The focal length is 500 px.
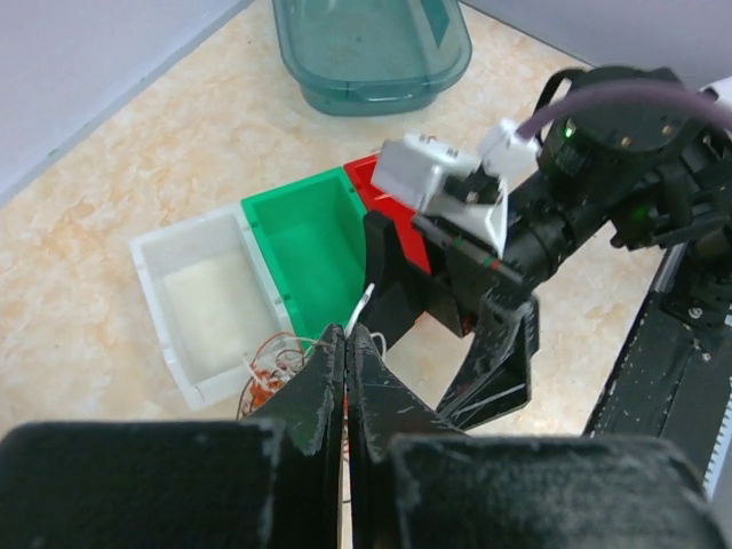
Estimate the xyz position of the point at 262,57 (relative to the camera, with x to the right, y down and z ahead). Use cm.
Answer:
(-15.4, -31.9, 71.9)

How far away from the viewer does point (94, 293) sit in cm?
54.4

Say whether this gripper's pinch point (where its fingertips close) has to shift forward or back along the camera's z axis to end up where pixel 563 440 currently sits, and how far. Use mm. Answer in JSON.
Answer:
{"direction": "back", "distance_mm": 116}

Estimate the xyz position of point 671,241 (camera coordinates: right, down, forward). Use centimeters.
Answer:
(19.8, -2.1, 32.6)

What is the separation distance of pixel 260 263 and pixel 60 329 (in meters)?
0.239

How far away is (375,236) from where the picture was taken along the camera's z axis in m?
0.306

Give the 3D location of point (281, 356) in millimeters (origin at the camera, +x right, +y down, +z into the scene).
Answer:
(-87, 84, 503)

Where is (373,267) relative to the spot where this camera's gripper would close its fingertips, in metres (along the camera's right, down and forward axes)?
(0.010, -0.024, 0.174)

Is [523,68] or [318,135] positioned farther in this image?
[523,68]

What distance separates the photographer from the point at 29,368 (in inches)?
19.77

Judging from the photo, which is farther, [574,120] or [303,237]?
[303,237]

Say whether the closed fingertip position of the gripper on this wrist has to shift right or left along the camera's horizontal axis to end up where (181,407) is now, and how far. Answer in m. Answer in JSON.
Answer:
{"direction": "left", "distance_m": 0.186}

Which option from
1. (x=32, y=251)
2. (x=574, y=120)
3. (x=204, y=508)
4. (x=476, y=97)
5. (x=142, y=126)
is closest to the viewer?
(x=204, y=508)

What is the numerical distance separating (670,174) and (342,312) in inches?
13.83

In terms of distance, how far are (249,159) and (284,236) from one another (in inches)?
5.01

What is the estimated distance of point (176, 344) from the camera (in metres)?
0.481

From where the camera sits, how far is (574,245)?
1.034 ft

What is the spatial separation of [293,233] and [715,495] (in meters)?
0.529

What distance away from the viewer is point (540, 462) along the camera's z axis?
0.032 meters

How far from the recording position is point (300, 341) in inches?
19.34

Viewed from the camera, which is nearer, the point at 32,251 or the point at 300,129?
the point at 32,251

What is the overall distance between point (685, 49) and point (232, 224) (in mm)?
715

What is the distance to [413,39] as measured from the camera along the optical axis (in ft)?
2.498

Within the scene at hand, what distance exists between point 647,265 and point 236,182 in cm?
52.9

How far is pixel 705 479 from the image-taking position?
51.8 centimetres

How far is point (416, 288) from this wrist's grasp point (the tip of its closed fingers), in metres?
0.201

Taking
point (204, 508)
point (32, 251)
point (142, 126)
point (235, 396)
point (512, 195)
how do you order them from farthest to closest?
point (142, 126), point (32, 251), point (235, 396), point (512, 195), point (204, 508)
